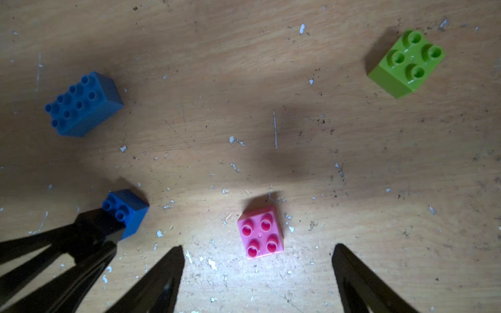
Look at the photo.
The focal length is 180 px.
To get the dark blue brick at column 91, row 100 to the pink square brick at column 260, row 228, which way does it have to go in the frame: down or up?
down
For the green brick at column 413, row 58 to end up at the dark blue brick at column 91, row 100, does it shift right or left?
left
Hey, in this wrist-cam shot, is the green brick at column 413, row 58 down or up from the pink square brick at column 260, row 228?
up
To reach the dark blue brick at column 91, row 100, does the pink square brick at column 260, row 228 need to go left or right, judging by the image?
left
